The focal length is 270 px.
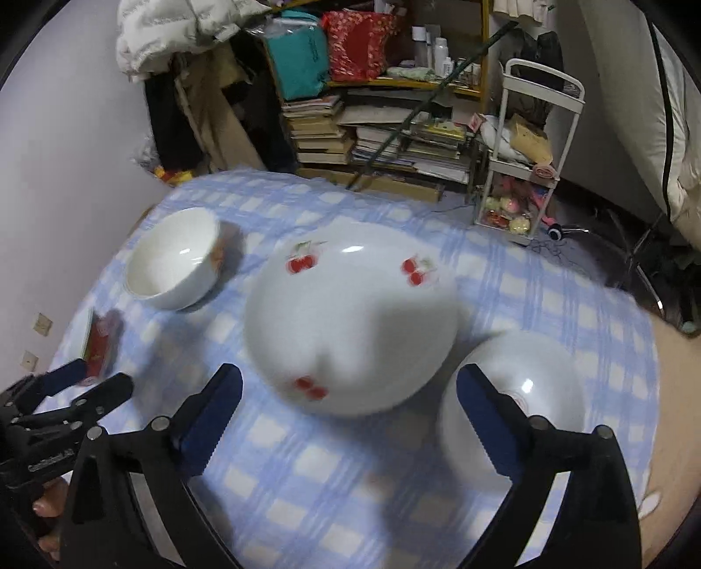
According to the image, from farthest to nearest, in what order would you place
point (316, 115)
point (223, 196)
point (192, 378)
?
point (316, 115) > point (223, 196) > point (192, 378)

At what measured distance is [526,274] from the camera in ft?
0.803

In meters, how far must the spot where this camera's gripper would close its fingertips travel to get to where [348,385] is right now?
0.091

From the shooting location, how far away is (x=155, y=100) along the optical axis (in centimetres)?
58.9

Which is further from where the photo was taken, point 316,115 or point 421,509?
point 316,115

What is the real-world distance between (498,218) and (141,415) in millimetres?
937

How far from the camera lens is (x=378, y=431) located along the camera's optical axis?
186 millimetres

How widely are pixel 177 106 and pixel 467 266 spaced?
1.050m

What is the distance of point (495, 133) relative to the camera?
526 millimetres

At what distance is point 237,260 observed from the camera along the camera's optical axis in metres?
0.300

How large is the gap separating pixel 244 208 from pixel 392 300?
248 mm

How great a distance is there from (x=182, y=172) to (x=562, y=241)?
4.900 feet

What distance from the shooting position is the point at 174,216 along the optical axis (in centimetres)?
28.4

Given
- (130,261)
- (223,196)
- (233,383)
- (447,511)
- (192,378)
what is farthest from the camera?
(223,196)

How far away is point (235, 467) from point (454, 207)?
0.947 meters

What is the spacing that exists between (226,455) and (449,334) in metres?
0.215

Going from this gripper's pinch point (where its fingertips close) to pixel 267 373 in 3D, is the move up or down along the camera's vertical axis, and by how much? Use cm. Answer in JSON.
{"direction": "down", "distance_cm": 3.0}

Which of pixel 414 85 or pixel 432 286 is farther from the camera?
pixel 414 85

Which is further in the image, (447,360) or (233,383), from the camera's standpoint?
(447,360)

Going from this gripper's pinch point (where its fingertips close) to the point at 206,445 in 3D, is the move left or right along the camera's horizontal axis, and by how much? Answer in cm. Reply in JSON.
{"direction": "left", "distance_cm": 4.8}

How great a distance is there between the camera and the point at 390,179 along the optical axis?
927 mm

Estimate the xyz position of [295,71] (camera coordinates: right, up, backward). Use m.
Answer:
(-0.167, 0.676, -0.620)

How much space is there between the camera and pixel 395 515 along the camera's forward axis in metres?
0.150

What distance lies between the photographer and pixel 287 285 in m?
0.266

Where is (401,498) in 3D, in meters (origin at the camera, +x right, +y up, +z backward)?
(0.039, -0.157, -0.157)

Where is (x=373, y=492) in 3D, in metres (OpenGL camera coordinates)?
(0.018, -0.153, -0.163)

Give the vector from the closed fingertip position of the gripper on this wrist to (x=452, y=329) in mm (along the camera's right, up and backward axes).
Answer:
(78, 6, -69)
